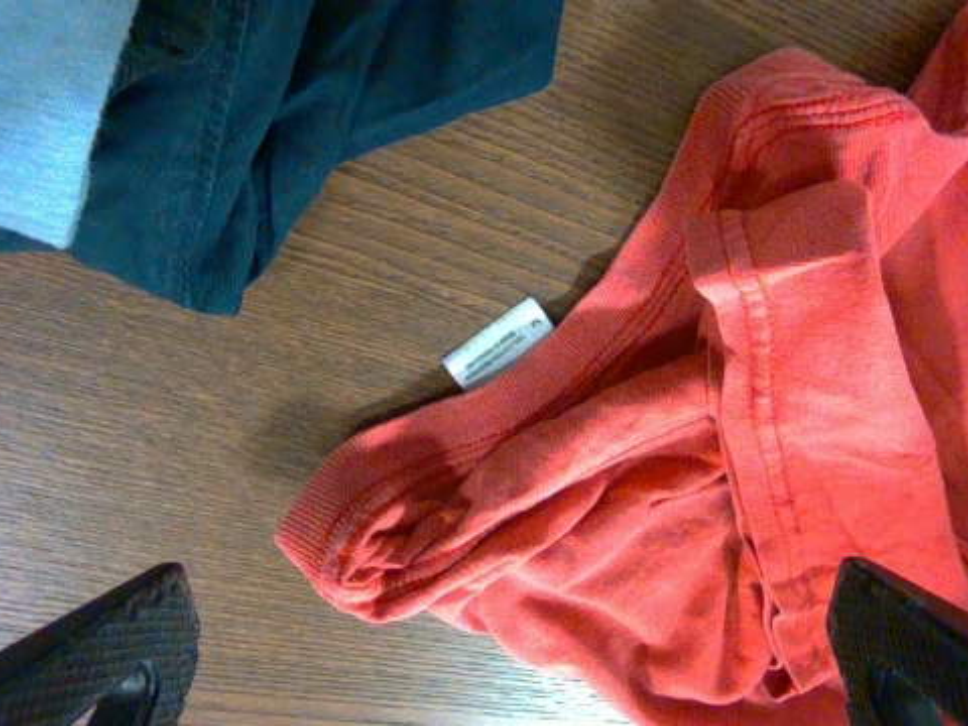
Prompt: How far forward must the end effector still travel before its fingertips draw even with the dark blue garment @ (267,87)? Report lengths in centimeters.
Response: The dark blue garment @ (267,87): 7.9 centimeters.

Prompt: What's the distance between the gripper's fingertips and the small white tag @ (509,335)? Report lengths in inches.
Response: I'd put it at 4.4 inches.

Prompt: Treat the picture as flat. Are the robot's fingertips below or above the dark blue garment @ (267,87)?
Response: The robot's fingertips appear below the dark blue garment @ (267,87) in the picture.

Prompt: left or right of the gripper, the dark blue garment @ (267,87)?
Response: left

